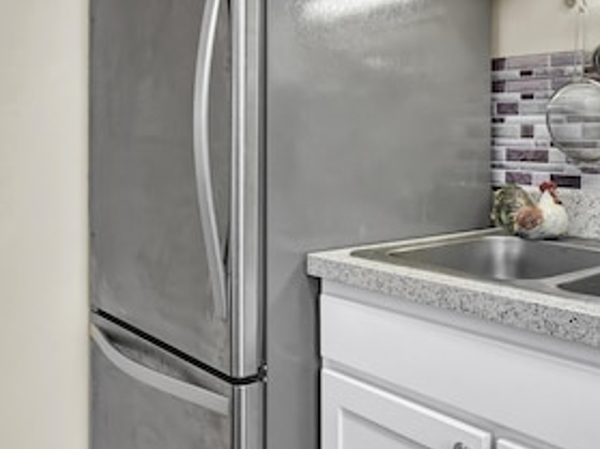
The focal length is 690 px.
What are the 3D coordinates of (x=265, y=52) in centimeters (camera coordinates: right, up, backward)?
(-7, 35, -138)

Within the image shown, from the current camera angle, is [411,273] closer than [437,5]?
Yes

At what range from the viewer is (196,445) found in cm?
158

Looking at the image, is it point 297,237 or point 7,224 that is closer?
point 297,237

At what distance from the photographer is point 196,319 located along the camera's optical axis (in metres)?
1.54

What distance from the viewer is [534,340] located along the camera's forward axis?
41.8 inches

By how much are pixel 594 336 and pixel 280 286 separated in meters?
0.67

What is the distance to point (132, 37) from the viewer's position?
1774 mm

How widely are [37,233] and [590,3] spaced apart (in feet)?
5.34

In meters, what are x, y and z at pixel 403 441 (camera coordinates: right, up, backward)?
(0.19, -0.39, -1.30)

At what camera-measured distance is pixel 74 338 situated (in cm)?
214

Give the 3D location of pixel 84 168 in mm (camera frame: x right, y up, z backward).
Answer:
(-628, 173, -2102)

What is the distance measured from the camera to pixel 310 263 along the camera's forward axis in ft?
4.80

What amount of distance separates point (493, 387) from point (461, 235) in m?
0.67

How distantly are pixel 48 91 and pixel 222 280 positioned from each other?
956 mm

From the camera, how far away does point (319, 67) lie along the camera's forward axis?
1.45 metres

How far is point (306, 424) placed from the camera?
153 cm

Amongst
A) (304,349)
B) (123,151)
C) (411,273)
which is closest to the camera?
(411,273)

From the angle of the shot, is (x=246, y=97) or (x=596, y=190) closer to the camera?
(x=246, y=97)

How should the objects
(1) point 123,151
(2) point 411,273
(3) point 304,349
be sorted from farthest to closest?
(1) point 123,151 > (3) point 304,349 > (2) point 411,273

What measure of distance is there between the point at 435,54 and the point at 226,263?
74 cm

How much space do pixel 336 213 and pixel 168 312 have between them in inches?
18.1

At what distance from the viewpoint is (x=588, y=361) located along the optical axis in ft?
3.25
